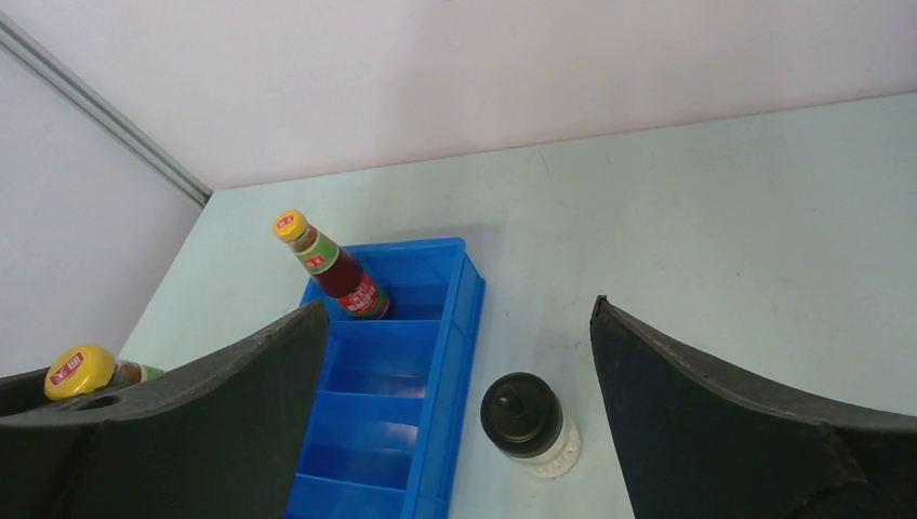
### how far the yellow cap @ (x=81, y=372) from gripper fingers
Give it in mm. Number only.
232

### Q: how far are the fingertips from the red sauce bottle @ (x=345, y=281) in mm? Number only.
385

### Advance the TCP 200 millimeters along its approach direction: would it remain short of the tray @ (x=383, y=435)? Yes or no?
no

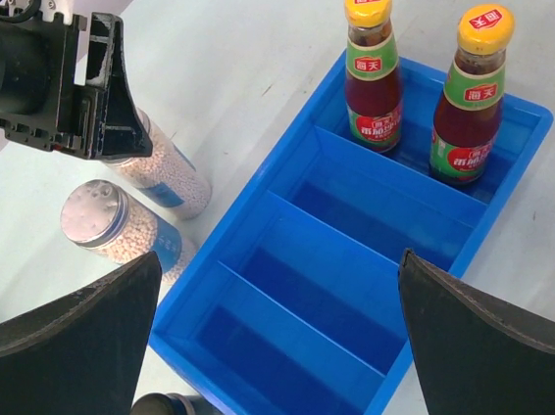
### how far the red sauce bottle @ (x=372, y=75) from gripper fingers
Give it in mm. Number only.
242

### Q: how far are the fingertips from the blue tray @ (x=279, y=330) in mm? Number only.
281

### Advance the TCP 200 millimeters along its approach direction: would it remain short of the grey-lidded jar @ (x=109, y=224)? Yes or no?
no

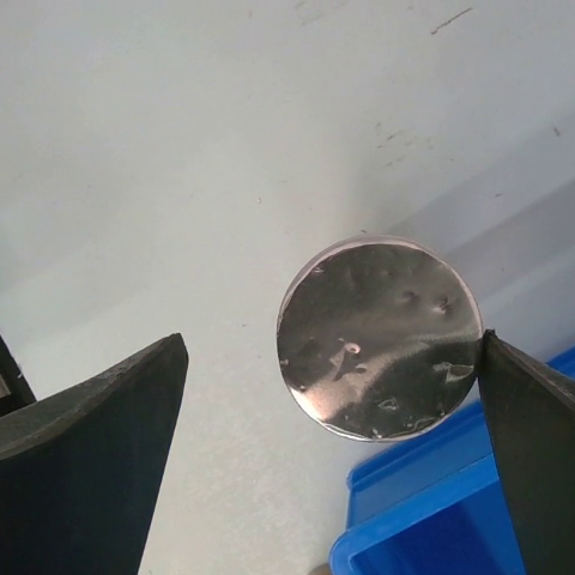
### how far the blue tray @ (x=417, y=514) from gripper fingers
Give it in mm. Number only.
100

